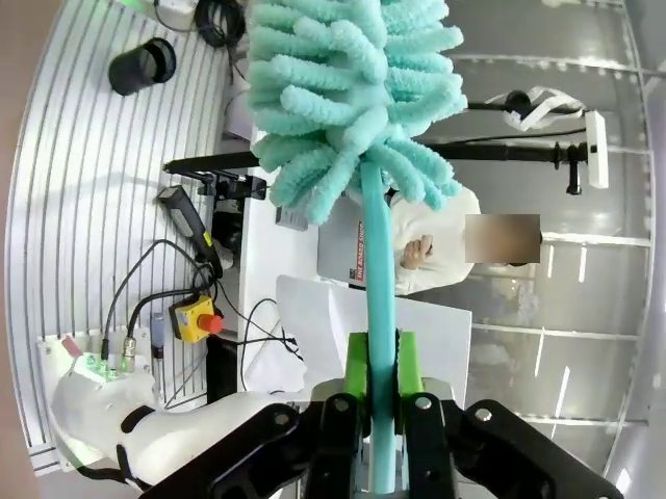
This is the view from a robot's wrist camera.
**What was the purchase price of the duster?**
The photo cannot show its price.

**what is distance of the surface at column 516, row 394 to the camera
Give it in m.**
Around 2.30 m.

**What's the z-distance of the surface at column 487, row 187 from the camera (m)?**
Around 2.40 m.

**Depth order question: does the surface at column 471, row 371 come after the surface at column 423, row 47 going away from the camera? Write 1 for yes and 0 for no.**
1

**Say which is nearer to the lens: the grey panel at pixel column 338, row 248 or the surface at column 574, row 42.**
The grey panel at pixel column 338, row 248.

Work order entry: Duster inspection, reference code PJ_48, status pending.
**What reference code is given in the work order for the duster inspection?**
The reference code given is PJ_48.

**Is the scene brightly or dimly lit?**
Brightly lit

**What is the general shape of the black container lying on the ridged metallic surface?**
Cylindrical

